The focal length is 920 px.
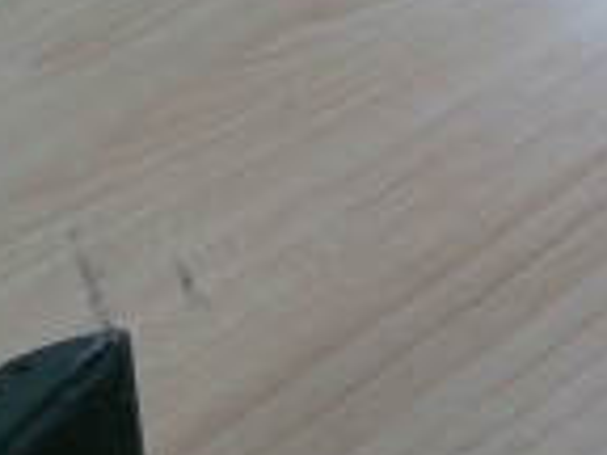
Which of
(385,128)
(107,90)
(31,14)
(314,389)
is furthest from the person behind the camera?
(31,14)

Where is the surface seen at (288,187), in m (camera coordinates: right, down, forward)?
(-0.003, -0.009, 0.225)

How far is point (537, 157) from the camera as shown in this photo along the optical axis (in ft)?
0.660

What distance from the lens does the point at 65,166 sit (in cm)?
26.3

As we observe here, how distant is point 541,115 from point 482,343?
0.062 meters

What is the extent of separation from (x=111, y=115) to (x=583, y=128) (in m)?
0.134

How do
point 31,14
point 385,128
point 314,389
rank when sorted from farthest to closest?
point 31,14 > point 385,128 > point 314,389

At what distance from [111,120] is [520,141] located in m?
0.119

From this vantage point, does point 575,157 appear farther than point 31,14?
No

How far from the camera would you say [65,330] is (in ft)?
0.730

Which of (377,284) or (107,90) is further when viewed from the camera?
(107,90)

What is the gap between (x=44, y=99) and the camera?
287 millimetres

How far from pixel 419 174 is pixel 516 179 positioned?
0.076ft

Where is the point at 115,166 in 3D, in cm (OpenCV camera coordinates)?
(-4.8, -1.5, 25.5)

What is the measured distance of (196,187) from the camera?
23.8 cm

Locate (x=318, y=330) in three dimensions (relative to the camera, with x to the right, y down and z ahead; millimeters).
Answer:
(4, 22, 194)

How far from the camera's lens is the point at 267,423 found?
0.604 feet

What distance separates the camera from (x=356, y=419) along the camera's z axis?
0.176m

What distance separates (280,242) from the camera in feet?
0.703

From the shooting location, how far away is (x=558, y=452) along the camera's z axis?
15.5 centimetres

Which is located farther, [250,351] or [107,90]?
[107,90]

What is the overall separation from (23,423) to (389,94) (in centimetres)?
16.5

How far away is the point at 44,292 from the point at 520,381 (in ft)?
0.401
